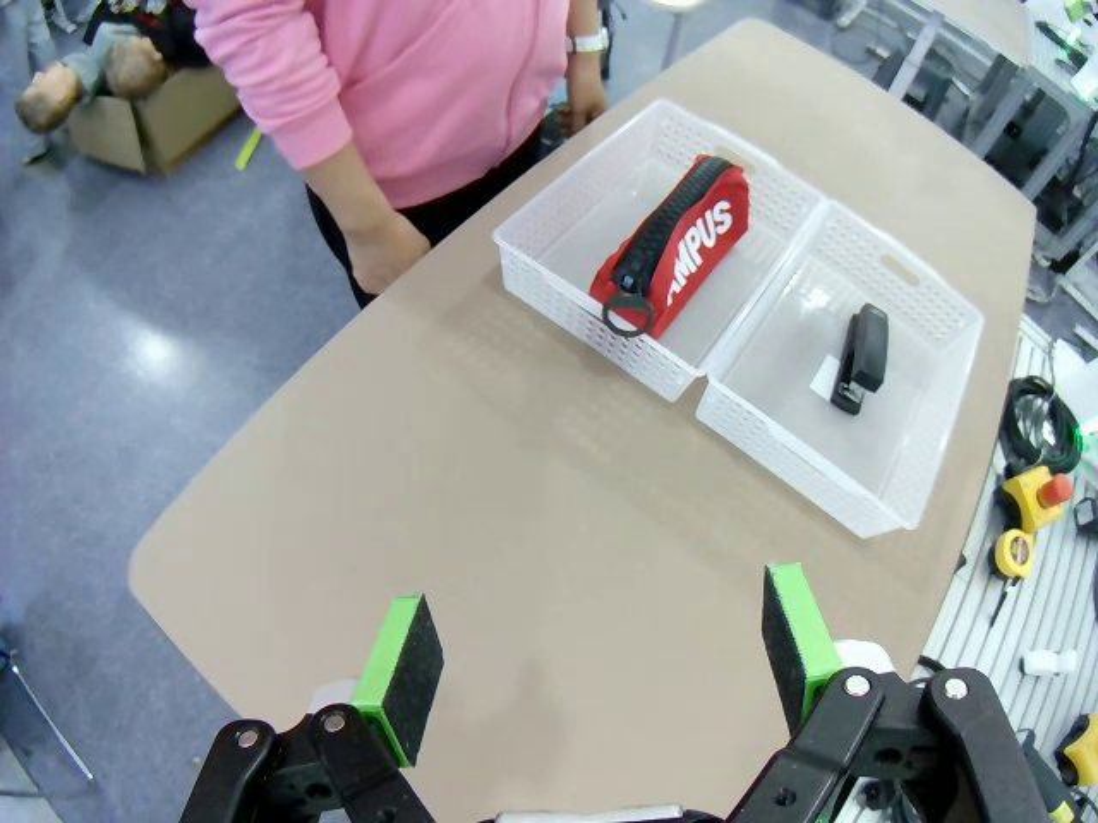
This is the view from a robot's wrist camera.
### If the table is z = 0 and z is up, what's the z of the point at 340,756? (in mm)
~372 mm

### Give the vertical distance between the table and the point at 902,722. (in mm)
~386 mm

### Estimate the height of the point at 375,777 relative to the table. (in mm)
~375 mm

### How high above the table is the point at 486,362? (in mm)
~0 mm

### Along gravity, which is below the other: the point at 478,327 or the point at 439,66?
The point at 478,327

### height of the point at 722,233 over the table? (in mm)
~36 mm

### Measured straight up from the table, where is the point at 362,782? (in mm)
~376 mm

